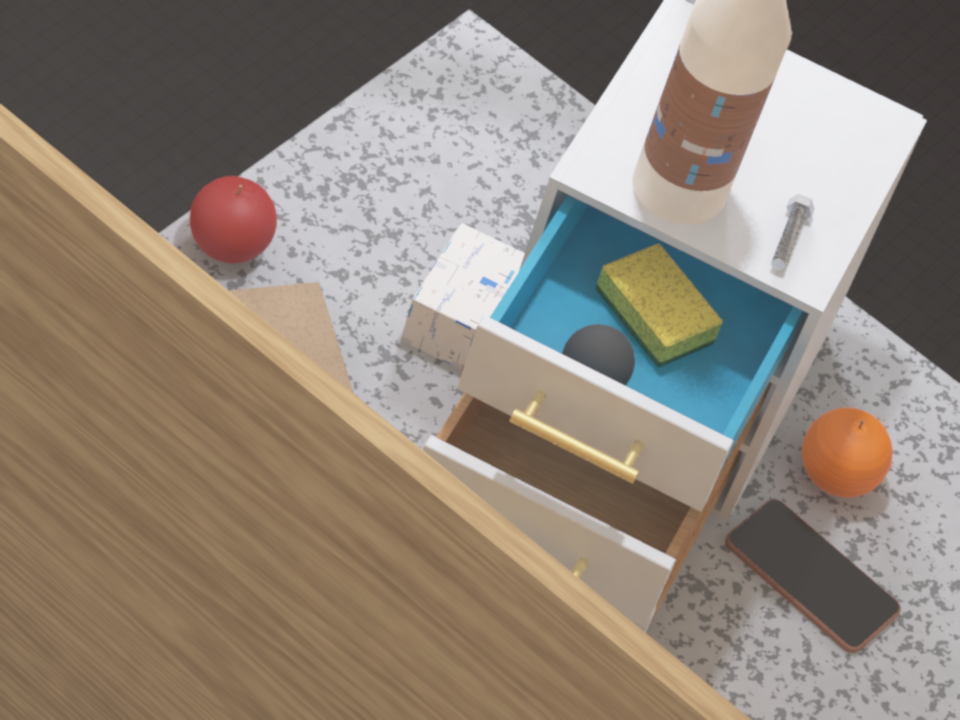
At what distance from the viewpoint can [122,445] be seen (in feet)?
7.055

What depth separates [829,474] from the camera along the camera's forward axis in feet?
8.693

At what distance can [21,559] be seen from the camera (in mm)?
2337

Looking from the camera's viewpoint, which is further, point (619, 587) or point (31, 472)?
point (619, 587)

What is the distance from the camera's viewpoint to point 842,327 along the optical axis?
2.811 meters

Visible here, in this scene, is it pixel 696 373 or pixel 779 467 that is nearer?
pixel 696 373

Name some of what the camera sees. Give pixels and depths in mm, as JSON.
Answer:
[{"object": "phone", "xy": [813, 575], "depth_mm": 2625}, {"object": "sponge", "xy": [658, 305], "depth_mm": 2481}]

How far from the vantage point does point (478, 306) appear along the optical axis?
266.6cm

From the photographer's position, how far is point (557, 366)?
2.362 meters

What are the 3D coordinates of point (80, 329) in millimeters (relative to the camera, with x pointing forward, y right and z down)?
(2104, -265, -20)

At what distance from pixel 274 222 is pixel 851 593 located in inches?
22.70

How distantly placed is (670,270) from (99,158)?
1.585 metres

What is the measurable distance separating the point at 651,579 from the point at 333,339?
40.4 centimetres

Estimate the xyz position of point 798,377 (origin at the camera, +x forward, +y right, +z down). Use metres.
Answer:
(2.615, 0.263, 0.014)

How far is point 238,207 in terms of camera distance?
2.667m

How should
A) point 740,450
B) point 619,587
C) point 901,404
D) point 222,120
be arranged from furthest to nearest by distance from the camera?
point 222,120 > point 901,404 > point 740,450 > point 619,587

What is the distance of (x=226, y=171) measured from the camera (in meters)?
3.980

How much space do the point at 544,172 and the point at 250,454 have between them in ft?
2.825
